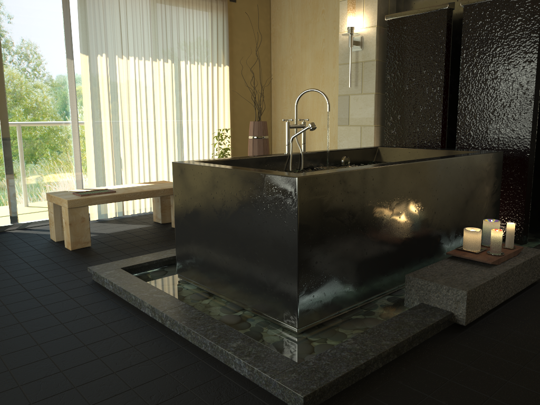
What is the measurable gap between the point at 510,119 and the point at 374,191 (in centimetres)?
188

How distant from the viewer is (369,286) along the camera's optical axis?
2479 millimetres

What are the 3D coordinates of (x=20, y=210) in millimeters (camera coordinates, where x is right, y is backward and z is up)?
(-2345, -4391, -144)

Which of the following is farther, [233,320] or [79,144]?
[79,144]

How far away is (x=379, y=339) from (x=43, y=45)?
4.05 metres

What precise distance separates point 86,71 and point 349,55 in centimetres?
253

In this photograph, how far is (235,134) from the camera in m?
5.76

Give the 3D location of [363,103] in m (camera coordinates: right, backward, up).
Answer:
(0.92, -4.61, 0.90)

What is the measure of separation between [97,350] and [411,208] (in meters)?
1.79

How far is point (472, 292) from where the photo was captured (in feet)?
7.24

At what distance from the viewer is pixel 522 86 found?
11.6ft

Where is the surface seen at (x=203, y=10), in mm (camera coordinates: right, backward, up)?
(-740, -5225, 2068)

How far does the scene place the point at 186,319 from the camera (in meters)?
2.18

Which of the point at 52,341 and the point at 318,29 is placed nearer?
the point at 52,341

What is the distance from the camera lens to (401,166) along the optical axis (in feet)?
8.37

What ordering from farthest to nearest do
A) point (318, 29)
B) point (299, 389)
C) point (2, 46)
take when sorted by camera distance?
point (318, 29) → point (2, 46) → point (299, 389)

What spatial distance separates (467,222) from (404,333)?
1.43 meters

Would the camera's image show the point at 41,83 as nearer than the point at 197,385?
No

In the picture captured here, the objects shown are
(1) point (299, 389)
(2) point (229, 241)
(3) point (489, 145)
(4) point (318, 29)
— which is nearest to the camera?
(1) point (299, 389)

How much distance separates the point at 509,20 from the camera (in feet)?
11.6

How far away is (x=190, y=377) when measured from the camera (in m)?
1.83

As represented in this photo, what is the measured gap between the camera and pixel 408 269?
8.94 ft

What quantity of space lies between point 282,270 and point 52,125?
3.33 m
